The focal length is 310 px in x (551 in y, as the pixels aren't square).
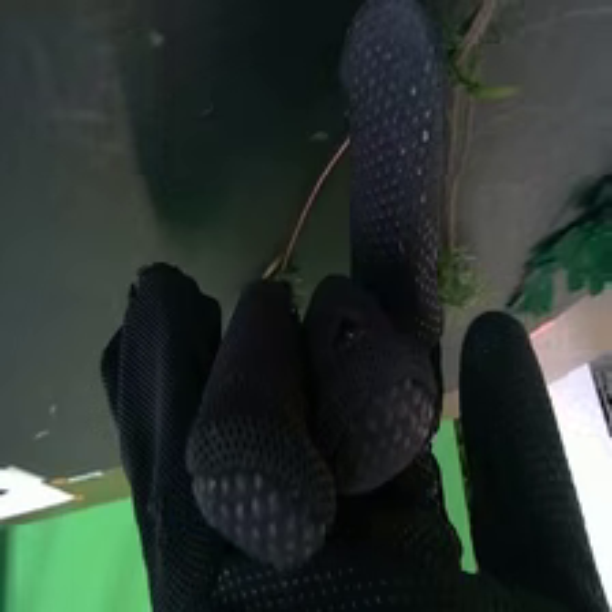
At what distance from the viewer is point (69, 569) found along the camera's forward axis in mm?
1017

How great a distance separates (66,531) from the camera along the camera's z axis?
1043 mm

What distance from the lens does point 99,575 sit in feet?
3.36

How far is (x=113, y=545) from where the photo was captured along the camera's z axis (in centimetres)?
105.1

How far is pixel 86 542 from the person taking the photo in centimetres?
104.2

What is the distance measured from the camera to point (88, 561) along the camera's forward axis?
1029mm

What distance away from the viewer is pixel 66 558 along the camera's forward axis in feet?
3.36

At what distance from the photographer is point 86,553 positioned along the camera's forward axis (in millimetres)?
1034
